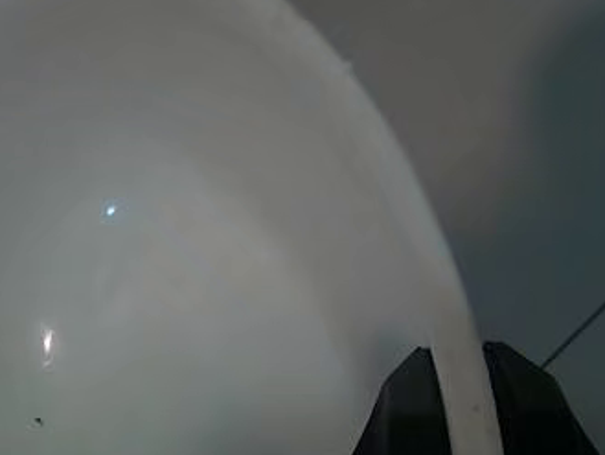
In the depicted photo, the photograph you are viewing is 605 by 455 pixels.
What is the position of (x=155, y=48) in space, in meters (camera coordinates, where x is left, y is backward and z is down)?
(0.022, -0.118, -0.027)

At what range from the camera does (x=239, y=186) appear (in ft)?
0.405

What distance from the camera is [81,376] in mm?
155

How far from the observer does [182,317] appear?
13.8 cm

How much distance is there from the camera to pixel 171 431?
0.142 m

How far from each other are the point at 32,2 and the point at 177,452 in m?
0.081

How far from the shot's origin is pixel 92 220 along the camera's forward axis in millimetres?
148

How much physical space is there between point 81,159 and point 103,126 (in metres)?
0.010

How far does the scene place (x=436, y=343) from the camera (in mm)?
78

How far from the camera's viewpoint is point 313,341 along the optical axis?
11.9 centimetres

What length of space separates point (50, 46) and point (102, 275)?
0.142 feet

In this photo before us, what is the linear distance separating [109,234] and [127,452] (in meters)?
0.042

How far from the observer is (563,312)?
62.1cm

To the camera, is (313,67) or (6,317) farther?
(6,317)

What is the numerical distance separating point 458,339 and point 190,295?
70 millimetres

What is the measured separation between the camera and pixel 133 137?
0.444ft

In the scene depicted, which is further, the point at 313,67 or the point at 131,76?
the point at 131,76

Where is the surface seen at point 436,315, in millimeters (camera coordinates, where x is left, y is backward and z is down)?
(-14, -78, 9)

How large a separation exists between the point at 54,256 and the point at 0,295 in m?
0.017

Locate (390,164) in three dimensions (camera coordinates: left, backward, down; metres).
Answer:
(-0.010, -0.082, -0.007)
